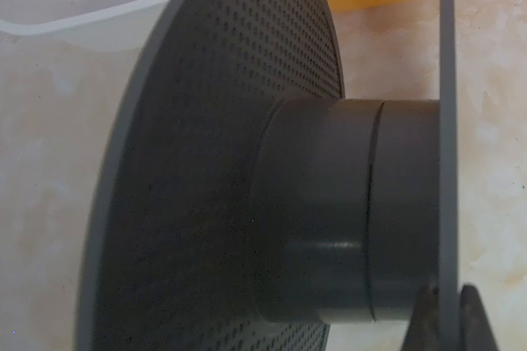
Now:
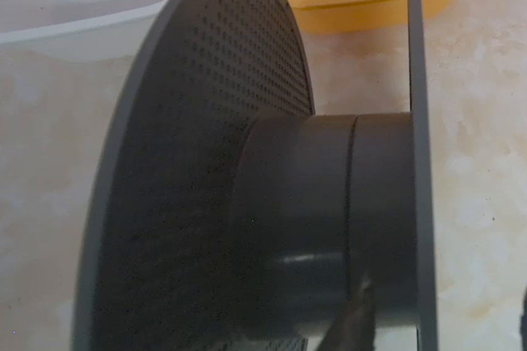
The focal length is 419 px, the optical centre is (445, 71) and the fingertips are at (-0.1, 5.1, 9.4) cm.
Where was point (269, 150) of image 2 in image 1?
[293, 132]
